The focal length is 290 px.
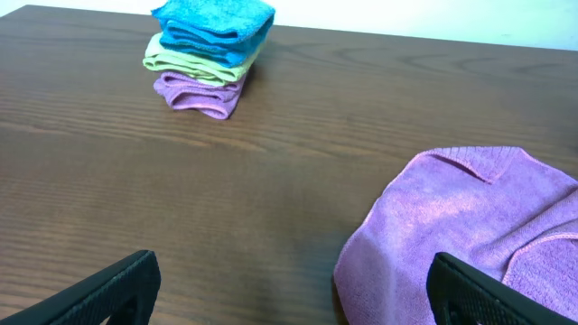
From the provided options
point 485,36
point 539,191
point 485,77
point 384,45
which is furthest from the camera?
point 485,36

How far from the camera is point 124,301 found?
77mm

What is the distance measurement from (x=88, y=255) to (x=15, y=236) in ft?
0.216

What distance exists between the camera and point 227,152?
0.315m

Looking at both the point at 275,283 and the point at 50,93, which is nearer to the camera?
the point at 275,283

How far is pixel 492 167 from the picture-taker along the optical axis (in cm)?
30.0

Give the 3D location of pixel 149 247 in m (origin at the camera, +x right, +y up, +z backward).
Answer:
(-0.115, -0.068, -0.235)

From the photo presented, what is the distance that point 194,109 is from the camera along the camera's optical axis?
1.187 ft

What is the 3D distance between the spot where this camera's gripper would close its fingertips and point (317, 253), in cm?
15.2

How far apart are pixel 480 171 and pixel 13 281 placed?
0.409 meters

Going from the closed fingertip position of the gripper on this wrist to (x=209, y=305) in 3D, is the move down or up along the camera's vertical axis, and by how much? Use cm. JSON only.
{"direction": "down", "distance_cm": 6.8}

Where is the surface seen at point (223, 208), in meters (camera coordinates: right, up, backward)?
(-0.062, -0.041, -0.265)

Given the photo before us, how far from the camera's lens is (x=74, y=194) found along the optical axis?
0.872 feet

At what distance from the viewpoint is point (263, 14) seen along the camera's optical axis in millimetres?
366

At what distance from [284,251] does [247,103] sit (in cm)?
20.9

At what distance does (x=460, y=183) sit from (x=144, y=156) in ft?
1.052

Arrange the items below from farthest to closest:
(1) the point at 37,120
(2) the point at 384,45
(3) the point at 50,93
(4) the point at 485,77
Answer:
(2) the point at 384,45 > (4) the point at 485,77 > (3) the point at 50,93 > (1) the point at 37,120

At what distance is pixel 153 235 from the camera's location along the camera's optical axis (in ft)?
0.797

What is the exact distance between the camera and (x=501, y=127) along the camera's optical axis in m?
0.374

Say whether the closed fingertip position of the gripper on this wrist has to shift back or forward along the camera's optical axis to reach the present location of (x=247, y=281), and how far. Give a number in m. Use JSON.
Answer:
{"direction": "forward", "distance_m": 0.126}

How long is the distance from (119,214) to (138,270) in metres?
0.202

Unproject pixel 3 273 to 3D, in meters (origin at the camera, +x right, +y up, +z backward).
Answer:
(-0.213, -0.081, -0.215)

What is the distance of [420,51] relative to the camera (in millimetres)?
517

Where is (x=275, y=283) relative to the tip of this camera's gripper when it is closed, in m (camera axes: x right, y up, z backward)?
(-0.011, -0.058, -0.126)

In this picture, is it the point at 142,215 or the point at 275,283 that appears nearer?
the point at 275,283

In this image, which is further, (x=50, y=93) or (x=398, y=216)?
(x=50, y=93)

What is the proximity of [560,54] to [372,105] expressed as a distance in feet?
1.439
